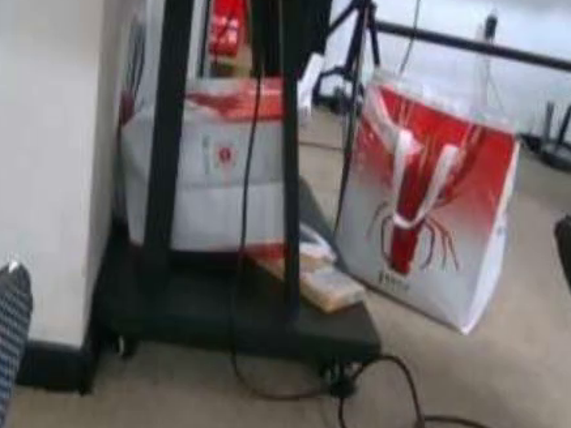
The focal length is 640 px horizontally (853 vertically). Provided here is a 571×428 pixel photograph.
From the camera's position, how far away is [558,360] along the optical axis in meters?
1.241

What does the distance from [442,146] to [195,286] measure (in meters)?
0.529

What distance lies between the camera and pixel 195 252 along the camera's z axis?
997mm

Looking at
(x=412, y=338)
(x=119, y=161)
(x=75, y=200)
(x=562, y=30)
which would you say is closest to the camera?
(x=75, y=200)

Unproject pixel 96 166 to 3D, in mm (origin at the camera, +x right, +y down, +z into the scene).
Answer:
(-238, -45, 782)

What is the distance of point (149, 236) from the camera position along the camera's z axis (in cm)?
91.6

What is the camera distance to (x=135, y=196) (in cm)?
98.2

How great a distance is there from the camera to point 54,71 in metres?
0.722

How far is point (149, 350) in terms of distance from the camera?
0.943 metres

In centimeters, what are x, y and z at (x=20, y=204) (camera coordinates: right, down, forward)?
(-32.4, -0.9, 75.2)

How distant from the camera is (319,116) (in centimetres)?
266.4

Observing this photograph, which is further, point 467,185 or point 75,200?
point 467,185

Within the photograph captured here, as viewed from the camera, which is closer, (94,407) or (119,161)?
(94,407)

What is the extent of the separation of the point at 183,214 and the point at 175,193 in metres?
0.049

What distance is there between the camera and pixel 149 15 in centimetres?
120.6

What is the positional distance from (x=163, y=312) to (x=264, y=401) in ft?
0.561

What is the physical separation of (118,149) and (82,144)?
251 millimetres

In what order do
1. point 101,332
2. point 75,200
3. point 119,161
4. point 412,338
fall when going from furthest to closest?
point 412,338 > point 119,161 > point 101,332 > point 75,200

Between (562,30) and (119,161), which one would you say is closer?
(119,161)

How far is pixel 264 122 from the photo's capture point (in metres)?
0.951

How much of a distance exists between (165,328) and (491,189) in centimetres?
64.3

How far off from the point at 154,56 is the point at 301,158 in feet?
3.044

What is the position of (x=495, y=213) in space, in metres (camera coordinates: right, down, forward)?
(0.383, -0.001, 1.195)
